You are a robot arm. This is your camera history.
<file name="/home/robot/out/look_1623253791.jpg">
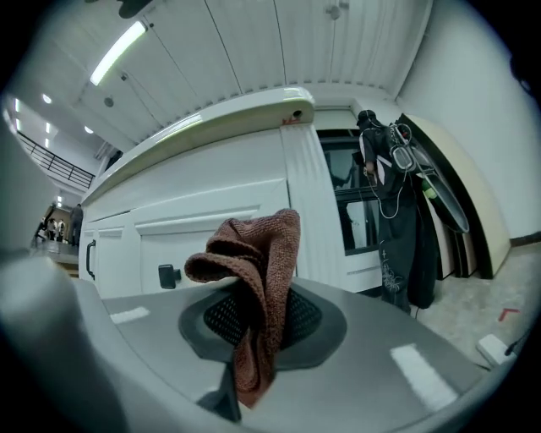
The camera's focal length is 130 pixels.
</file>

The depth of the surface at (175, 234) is 6.0in.
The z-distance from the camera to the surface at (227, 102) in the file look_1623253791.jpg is 6.2in.
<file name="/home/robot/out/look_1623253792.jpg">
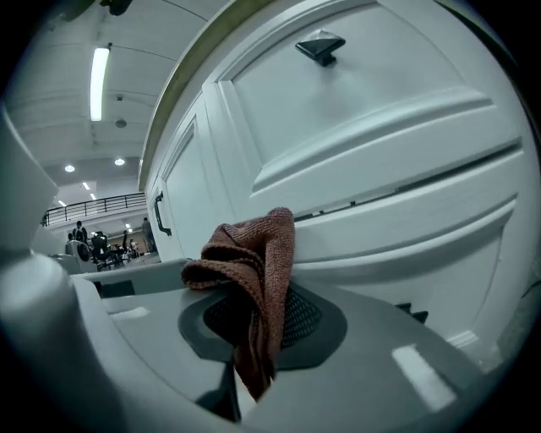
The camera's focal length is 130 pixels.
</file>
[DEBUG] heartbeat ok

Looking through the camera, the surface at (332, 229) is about 3.2in away.
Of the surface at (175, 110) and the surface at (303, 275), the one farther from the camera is the surface at (175, 110).
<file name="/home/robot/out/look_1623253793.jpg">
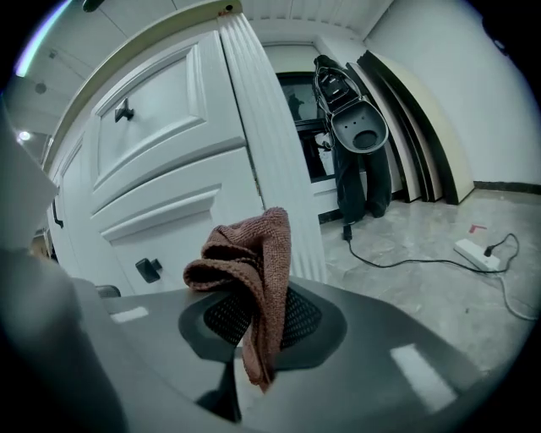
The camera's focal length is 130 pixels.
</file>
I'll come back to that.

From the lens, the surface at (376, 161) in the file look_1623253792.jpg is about 2.4in away.
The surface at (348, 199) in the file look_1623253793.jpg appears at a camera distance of 34.3in.
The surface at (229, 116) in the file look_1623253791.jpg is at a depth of 6.0in.
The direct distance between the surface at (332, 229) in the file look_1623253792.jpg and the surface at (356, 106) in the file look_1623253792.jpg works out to 3.5in.
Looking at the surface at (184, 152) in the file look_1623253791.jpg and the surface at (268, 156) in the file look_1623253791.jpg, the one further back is the surface at (184, 152) in the file look_1623253791.jpg.
